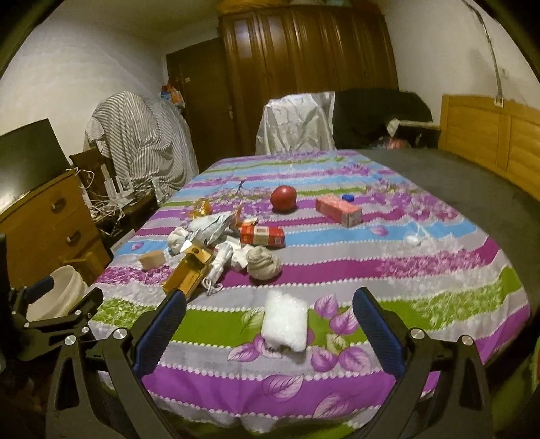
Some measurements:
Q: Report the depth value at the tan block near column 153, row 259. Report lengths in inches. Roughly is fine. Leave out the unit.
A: 15
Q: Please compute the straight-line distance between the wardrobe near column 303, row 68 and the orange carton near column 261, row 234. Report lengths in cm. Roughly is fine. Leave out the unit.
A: 216
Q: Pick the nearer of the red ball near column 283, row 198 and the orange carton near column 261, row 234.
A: orange carton
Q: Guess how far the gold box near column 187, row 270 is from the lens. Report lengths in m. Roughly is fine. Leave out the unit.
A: 0.32
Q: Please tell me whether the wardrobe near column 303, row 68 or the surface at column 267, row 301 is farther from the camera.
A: wardrobe near column 303, row 68
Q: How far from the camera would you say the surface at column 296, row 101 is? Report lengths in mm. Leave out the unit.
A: 1532
